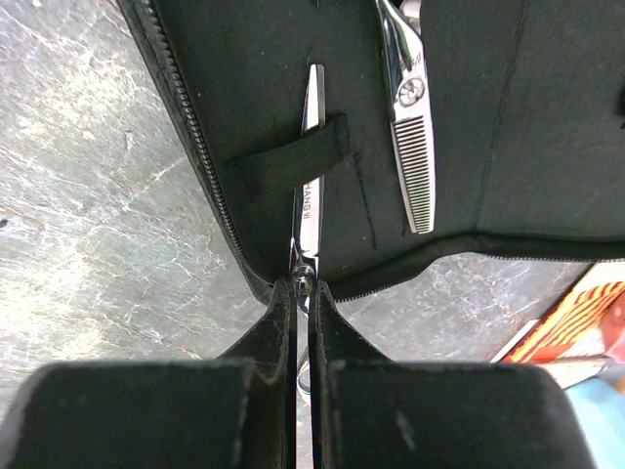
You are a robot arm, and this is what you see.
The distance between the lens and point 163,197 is 5.2 inches.
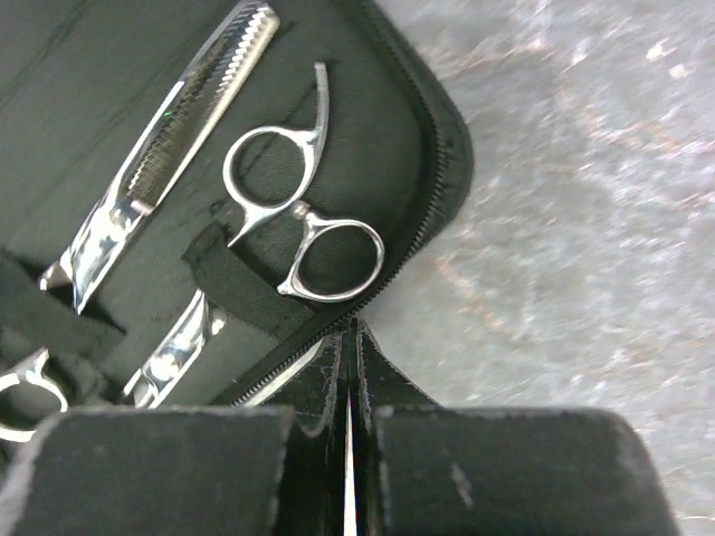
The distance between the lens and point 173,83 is 4.7 inches.
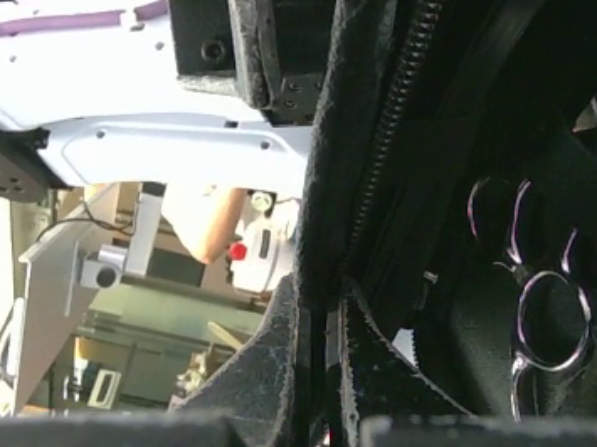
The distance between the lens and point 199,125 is 15.9 inches.
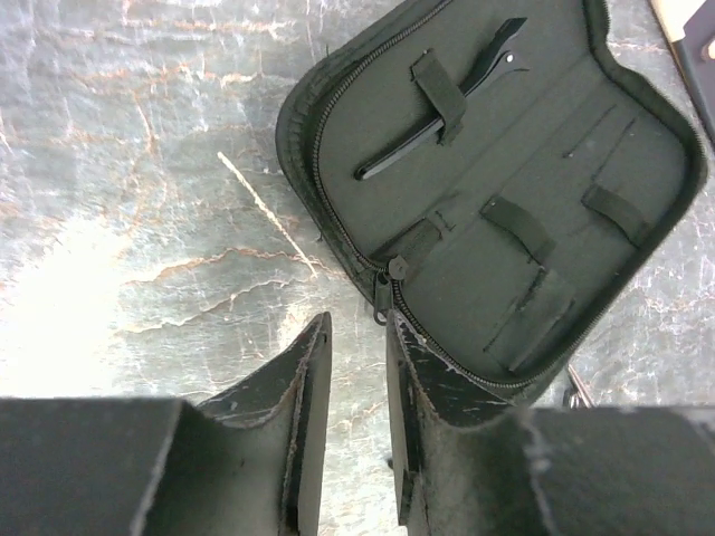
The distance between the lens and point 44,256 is 6.4 inches.
